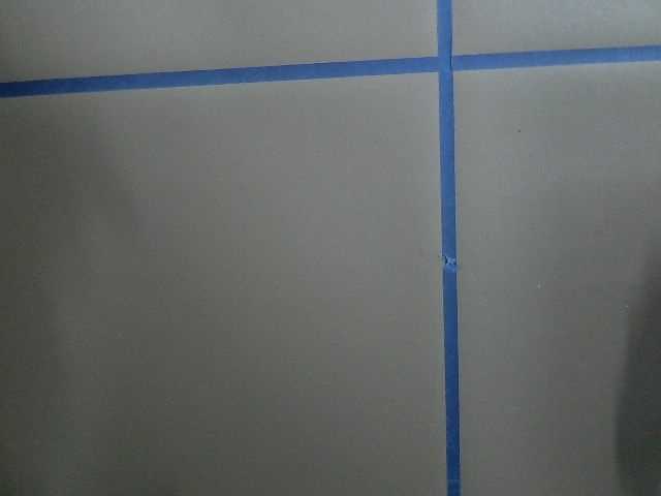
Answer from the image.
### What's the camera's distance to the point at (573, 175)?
The z-distance from the camera to the point at (573, 175) is 32.7 centimeters.

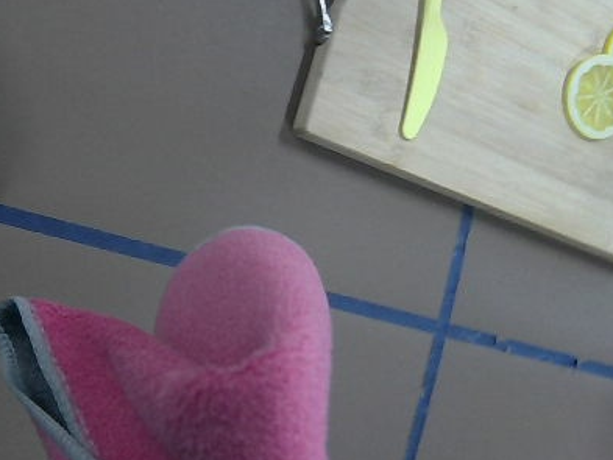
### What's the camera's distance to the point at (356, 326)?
The z-distance from the camera to the point at (356, 326) is 47.4 centimeters.

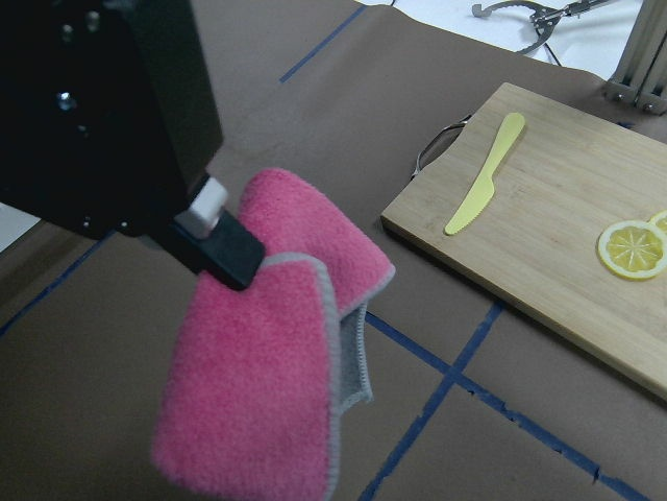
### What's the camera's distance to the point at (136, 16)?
The z-distance from the camera to the point at (136, 16) is 11.6 centimeters.

